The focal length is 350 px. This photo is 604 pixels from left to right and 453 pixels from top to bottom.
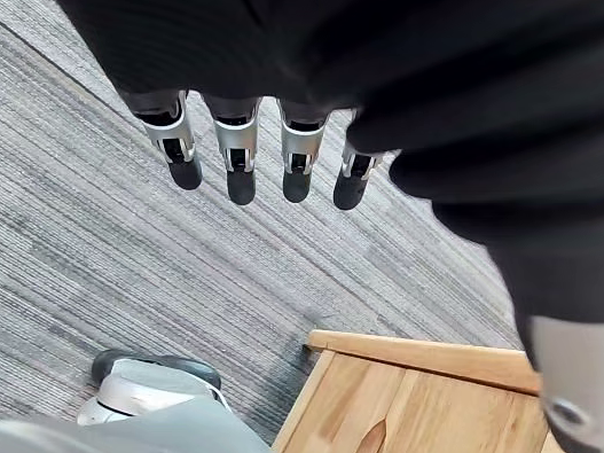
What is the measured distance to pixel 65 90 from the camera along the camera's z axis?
526mm

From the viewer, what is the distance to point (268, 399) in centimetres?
53.1

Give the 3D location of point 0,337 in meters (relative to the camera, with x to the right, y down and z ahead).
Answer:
(-0.391, 0.145, 0.444)

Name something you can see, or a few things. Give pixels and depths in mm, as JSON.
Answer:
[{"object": "nightstand", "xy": [423, 412], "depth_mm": 342}]

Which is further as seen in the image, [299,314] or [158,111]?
[299,314]

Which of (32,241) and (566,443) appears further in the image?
(32,241)

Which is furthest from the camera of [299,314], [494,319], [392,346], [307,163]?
[494,319]

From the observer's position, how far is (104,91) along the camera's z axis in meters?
0.546

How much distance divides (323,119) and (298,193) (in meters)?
0.062

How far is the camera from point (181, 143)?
0.486 ft

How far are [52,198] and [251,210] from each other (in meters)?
0.283

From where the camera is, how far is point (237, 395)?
52.0 cm

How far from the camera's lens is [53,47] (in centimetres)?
53.0

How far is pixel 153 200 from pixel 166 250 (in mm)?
81

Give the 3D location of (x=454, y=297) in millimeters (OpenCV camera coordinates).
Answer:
(320, 150, 717)

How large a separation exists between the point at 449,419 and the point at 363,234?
38.9 cm

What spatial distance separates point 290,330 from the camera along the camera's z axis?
1.878 ft

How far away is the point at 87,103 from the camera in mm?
533
